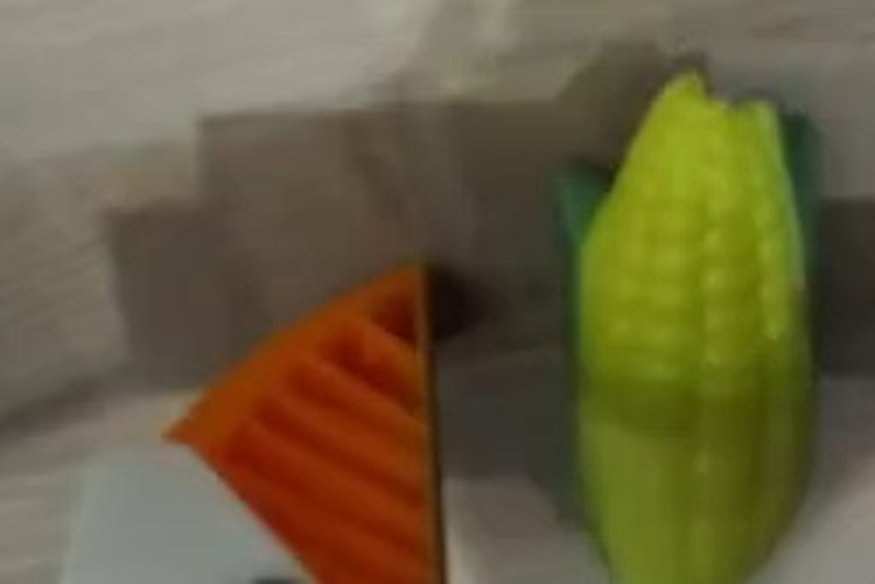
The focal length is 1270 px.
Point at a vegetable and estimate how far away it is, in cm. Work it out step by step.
Position in the image: (694, 365)
Endpoints: (576, 358), (810, 351)
Size in the image = sqrt((810 - 576)**2 + (358 - 351)**2) = 234 px
True size ~ 3.4 cm
Depth = focal length * true size / size in the image = 1270 * 3.4 / 234 = 18.5 cm
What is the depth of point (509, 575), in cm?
21.6
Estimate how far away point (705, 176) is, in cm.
17.8
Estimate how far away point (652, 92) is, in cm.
17.7
